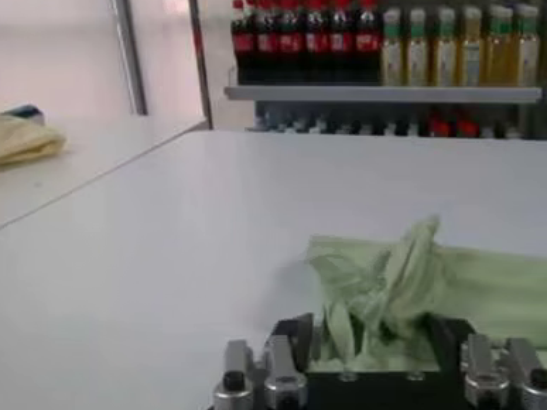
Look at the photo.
How far away does point <356, 208> sit from the point where this was shot?
34.4 cm.
Taking point <156, 332> as the reference, how far behind it is point <180, 14> in depth?
189.7 cm.
Guess how far point <236, 112> is from the lens.
156.2 cm.
Guess how far point <147, 85> is from the lens.
230.4 cm.
Could you estimate how far point <157, 382> is from the camera?
20.7 cm.
Is point <542, 4> less than 78 cm from the camera?
No.
